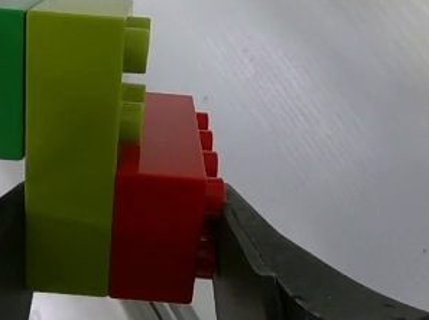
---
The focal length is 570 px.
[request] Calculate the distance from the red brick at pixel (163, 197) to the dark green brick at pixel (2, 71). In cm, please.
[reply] roughly 4.2 centimeters
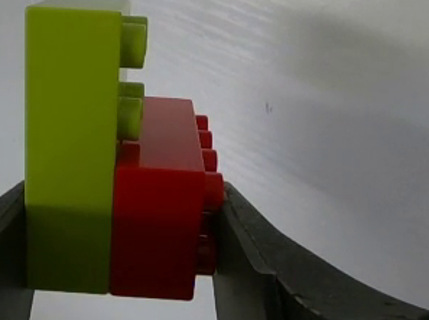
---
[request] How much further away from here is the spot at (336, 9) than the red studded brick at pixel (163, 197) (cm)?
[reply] 9.4 centimeters behind.
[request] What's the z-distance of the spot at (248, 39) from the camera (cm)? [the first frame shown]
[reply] 27.9 centimeters from the camera.
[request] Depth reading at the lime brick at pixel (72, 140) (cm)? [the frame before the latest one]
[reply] The lime brick at pixel (72, 140) sits about 11.3 centimeters away.
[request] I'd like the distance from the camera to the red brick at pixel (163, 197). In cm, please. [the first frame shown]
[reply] About 12.0 centimeters from the camera.
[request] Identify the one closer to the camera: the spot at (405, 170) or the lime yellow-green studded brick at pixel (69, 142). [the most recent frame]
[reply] The closer one is the lime yellow-green studded brick at pixel (69, 142).
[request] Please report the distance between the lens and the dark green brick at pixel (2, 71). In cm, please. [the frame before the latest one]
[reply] Its depth is about 10.7 centimeters.
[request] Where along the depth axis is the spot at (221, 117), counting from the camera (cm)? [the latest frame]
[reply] It's roughly 24.6 centimeters from the lens.
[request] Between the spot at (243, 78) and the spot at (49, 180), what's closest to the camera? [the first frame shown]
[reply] The spot at (49, 180) is closer to the camera.
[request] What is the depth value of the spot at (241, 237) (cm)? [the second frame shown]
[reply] About 10.5 centimeters from the camera.
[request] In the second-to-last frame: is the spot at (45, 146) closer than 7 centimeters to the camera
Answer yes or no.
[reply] no
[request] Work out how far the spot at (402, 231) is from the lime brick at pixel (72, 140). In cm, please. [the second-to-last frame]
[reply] Straight line: 18.0 centimeters.
